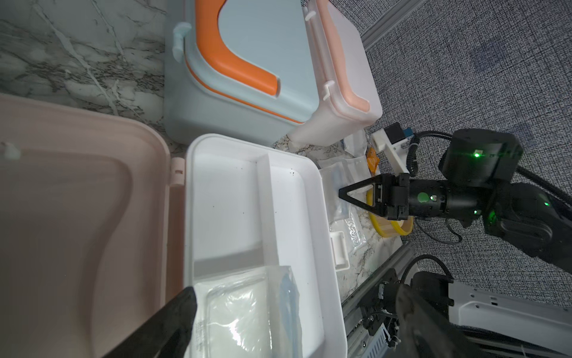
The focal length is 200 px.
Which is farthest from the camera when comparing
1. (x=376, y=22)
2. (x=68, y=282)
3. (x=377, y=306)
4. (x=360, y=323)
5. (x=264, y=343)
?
(x=376, y=22)

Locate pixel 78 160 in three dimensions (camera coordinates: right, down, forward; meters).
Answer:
(-0.142, -0.014, 0.133)

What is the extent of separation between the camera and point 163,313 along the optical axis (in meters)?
0.07

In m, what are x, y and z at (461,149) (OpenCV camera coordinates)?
(0.215, -0.039, 0.253)

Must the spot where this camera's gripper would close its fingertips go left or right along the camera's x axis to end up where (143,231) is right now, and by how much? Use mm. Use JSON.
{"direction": "left", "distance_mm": 102}

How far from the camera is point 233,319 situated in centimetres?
15.6

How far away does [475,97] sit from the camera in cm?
58.4

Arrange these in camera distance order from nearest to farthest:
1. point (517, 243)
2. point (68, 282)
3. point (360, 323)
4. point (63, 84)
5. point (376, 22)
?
point (68, 282)
point (63, 84)
point (517, 243)
point (360, 323)
point (376, 22)

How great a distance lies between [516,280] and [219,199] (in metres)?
0.81

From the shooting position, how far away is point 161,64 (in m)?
0.28

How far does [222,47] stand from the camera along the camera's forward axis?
16.9 centimetres

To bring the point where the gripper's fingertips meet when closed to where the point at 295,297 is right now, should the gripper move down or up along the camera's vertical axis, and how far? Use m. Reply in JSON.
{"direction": "down", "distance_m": 0.039}

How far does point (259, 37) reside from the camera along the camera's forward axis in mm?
202

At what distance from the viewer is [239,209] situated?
0.19m

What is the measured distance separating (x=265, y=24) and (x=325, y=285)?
278mm

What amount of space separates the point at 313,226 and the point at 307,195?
36 millimetres

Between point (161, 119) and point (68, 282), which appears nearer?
point (68, 282)

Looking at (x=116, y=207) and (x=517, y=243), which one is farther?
(x=517, y=243)

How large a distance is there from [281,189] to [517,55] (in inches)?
28.90

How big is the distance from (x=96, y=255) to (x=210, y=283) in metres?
0.07

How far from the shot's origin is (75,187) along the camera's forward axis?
0.13 metres

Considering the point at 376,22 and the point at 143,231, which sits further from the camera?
the point at 376,22

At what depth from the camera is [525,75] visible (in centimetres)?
51.3

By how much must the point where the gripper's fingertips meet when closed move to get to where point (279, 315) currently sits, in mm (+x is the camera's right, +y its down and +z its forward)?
(-11, 56, 76)

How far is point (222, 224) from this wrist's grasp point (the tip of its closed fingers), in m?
0.10

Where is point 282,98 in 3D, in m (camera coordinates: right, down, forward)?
(-0.010, -0.084, 0.213)

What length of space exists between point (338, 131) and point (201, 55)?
307 millimetres
